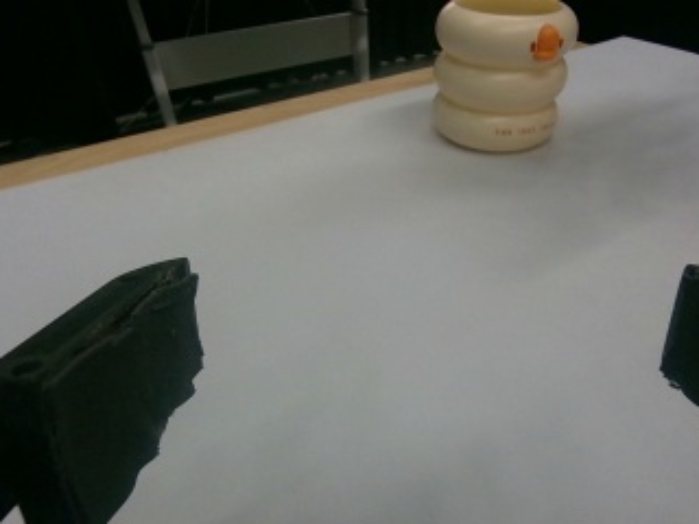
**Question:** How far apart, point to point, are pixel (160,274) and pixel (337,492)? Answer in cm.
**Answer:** Close to 12.6cm.

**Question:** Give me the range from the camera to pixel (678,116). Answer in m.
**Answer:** About 0.405m from the camera.

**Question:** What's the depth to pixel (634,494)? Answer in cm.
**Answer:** Maybe 16.3cm.

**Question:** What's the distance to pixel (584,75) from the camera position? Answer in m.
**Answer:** Roughly 0.495m.

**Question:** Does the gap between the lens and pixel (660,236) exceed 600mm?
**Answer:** No

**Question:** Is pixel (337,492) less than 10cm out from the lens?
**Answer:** No

